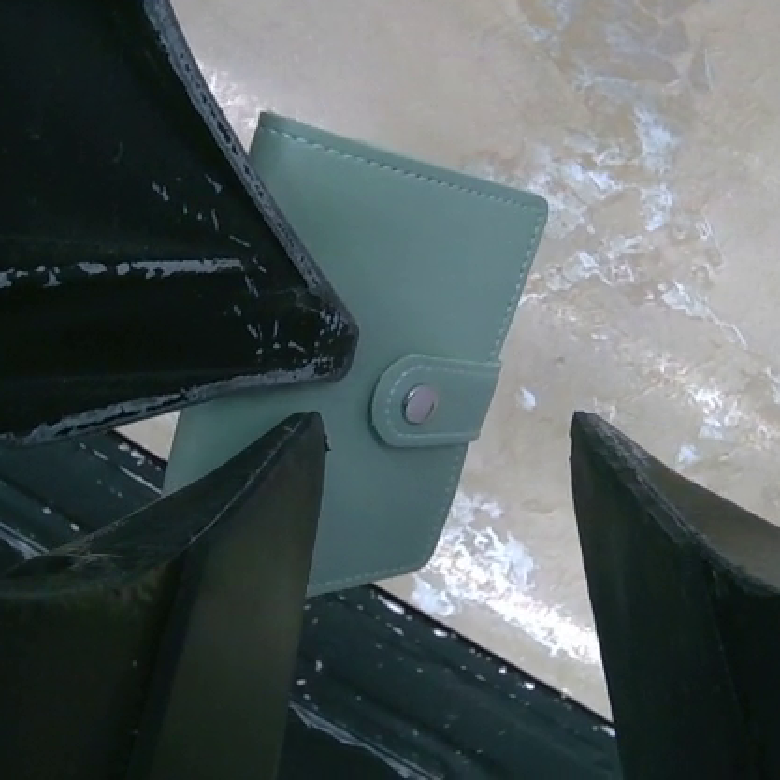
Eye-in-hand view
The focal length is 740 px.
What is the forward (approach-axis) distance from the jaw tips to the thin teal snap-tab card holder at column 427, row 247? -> About 3.6 centimetres.
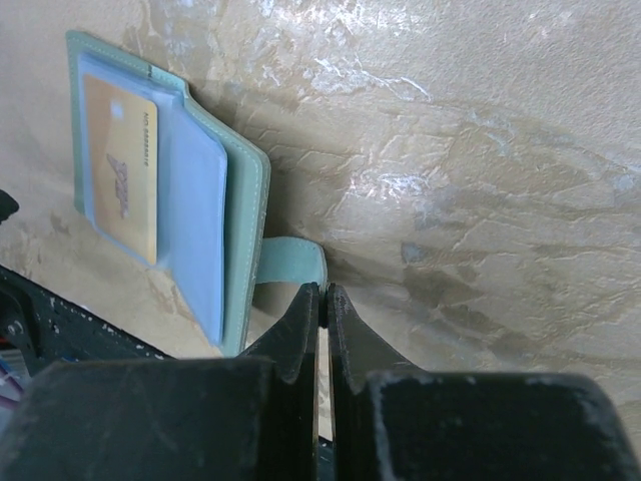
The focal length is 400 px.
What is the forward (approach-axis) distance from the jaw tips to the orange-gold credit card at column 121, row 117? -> About 7.9 centimetres.
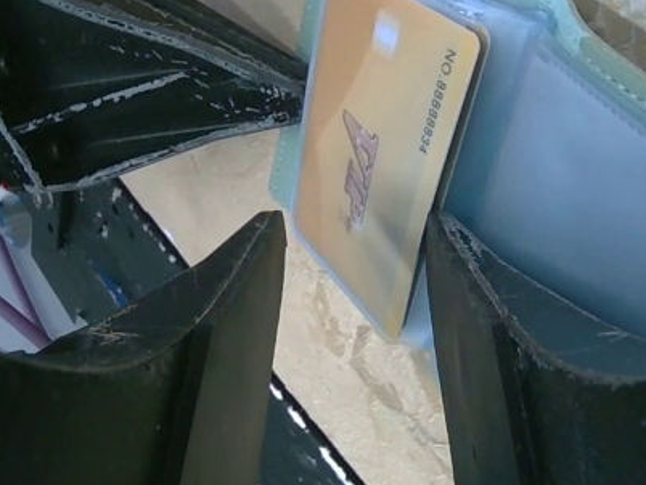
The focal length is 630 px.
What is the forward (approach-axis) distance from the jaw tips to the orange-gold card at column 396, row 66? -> About 2.0 centimetres.
